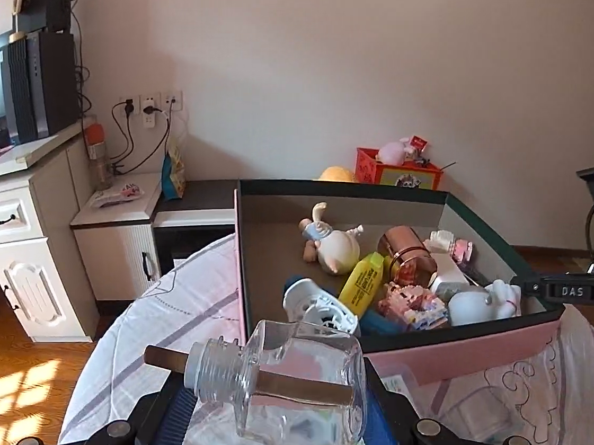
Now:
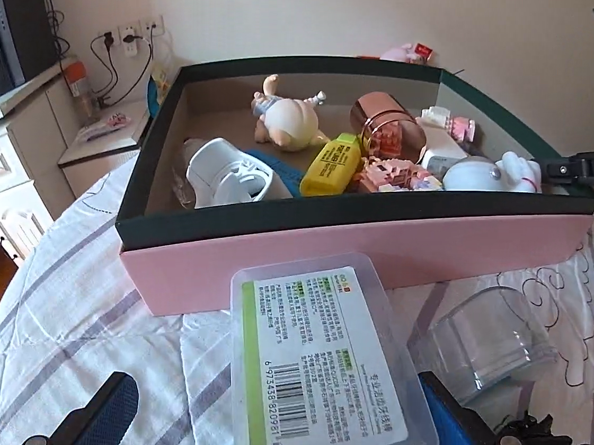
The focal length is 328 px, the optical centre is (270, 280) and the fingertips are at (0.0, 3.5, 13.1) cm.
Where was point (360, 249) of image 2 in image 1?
[401, 364]
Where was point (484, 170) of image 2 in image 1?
[480, 299]
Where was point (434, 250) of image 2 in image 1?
[444, 362]
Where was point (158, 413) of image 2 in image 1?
out of view
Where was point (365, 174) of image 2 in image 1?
[392, 301]
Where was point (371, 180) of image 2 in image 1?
[397, 307]
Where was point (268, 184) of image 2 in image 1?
[340, 316]
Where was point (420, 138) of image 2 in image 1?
[432, 266]
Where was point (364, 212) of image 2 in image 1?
[404, 342]
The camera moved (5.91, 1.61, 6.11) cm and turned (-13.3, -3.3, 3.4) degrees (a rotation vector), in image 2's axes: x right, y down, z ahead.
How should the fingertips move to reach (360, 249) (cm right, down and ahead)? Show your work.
Match in image 1: (401, 364)
Lens distortion: too large to triangulate
Depth by eye ≈ 13.1 cm
Right of the camera = (x - centre x) · depth / focal length = (360 - 270) · 13.1 / 328 = 3.6 cm
Down from the camera = (y - centre y) · depth / focal length = (249 - 280) · 13.1 / 328 = -1.2 cm
From the fingertips = (right, down, depth) - fingertips = (3.6, -1.2, 13.1) - (0.0, 3.5, 13.1) = (3.6, -4.7, 0.0) cm
Between the fingers? no
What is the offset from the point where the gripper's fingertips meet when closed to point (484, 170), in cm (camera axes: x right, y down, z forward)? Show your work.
Match in image 1: (480, 299)
Lens distortion: too large to triangulate
Depth by eye ≈ 14.8 cm
Right of the camera ≈ 12.1 cm
Down from the camera ≈ -6.2 cm
From the fingertips = (right, down, depth) - fingertips = (12.1, -6.2, 14.8) - (0.0, 3.5, 13.1) = (12.1, -9.7, 1.7) cm
Between the fingers? no
